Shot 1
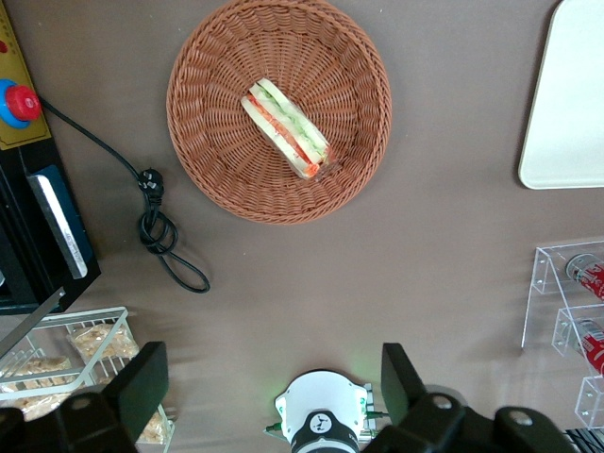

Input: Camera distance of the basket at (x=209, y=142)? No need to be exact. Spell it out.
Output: Fifty-three centimetres.
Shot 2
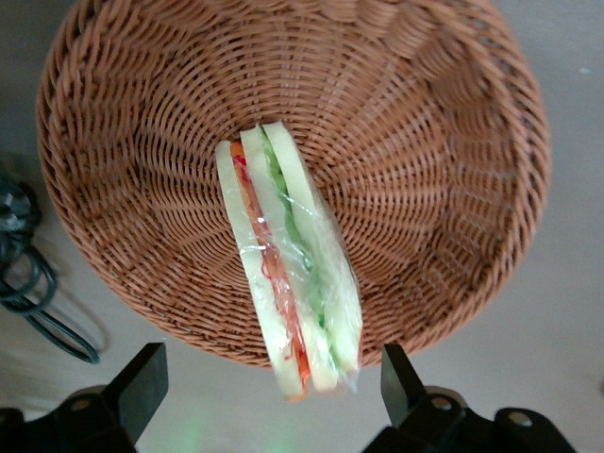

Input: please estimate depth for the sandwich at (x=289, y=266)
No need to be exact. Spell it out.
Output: Twenty centimetres.
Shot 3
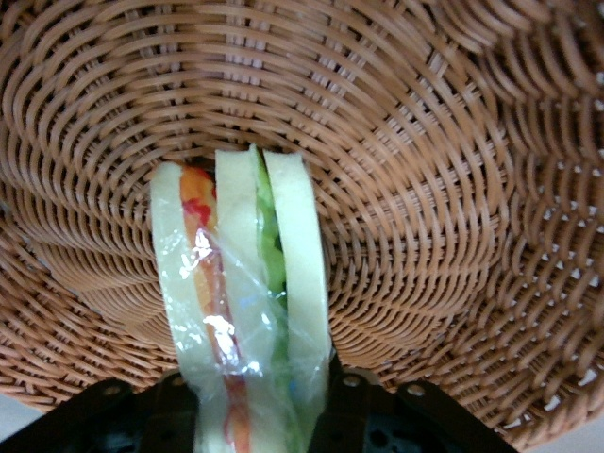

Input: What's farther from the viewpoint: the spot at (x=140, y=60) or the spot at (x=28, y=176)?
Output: The spot at (x=28, y=176).
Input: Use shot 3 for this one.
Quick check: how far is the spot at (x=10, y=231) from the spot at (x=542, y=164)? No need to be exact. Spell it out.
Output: Twenty-two centimetres.
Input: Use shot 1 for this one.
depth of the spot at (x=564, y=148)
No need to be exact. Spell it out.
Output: Fifty-five centimetres.
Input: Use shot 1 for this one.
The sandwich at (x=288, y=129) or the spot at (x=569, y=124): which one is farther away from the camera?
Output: The spot at (x=569, y=124).
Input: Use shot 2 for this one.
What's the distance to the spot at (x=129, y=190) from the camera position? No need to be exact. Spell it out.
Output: Twenty-six centimetres.
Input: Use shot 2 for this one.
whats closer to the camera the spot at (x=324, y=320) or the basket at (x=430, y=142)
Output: The spot at (x=324, y=320).
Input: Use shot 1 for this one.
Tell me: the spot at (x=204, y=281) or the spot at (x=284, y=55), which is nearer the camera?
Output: The spot at (x=284, y=55).
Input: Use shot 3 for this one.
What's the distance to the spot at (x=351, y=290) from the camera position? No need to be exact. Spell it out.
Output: Sixteen centimetres.
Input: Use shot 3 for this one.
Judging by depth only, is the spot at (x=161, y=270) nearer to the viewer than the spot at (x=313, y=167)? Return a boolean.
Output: True
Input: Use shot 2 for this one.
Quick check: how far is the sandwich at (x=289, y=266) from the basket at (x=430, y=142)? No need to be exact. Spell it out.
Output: Twelve centimetres.
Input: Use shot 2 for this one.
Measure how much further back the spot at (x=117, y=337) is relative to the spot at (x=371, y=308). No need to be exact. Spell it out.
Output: Nine centimetres.
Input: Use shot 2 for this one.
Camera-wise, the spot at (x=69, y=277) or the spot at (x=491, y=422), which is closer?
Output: The spot at (x=491, y=422).
